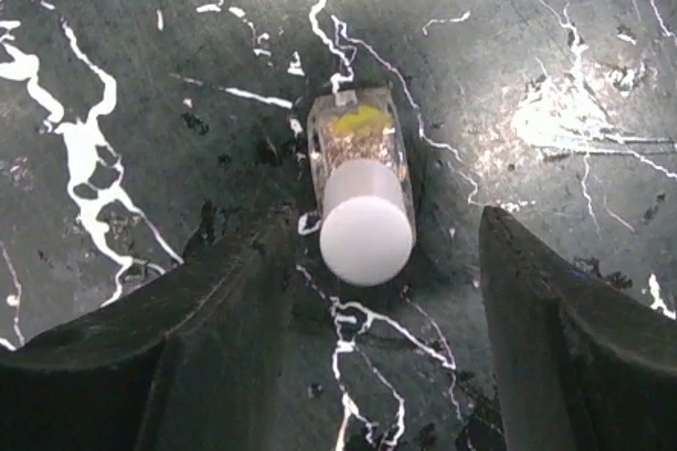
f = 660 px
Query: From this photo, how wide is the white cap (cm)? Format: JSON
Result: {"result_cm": 1.6}
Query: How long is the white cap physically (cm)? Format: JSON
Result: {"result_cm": 2.5}
